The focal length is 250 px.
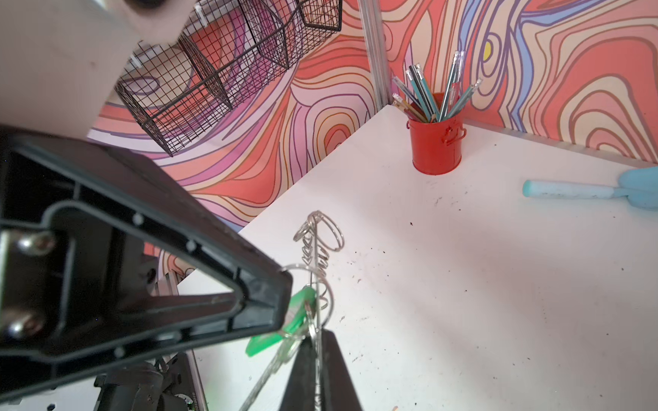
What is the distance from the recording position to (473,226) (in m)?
0.432

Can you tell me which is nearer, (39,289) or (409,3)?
(39,289)

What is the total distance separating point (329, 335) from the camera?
9.1cm

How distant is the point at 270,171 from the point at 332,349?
0.604 metres

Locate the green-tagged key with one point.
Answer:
[265, 376]

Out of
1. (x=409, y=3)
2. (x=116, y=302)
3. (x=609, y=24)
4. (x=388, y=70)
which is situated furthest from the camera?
(x=388, y=70)

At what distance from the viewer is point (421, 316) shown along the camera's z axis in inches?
14.65

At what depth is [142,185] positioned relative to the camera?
0.246ft

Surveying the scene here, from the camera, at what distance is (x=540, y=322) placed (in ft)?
1.081

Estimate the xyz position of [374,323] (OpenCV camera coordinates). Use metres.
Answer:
(0.066, 0.164, 0.385)

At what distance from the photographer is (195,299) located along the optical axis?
0.087 m

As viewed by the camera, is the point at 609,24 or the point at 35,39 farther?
the point at 609,24

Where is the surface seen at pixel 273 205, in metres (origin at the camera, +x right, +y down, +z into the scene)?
(-0.139, -0.001, 0.623)

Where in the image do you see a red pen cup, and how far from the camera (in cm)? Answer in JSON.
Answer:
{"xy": [435, 144], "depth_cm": 47.6}

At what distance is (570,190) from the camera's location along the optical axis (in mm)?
400

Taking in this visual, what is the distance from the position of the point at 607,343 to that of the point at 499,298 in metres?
0.099

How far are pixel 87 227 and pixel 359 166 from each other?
0.568 metres

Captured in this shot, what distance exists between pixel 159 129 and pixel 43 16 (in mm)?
466

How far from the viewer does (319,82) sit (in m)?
0.631
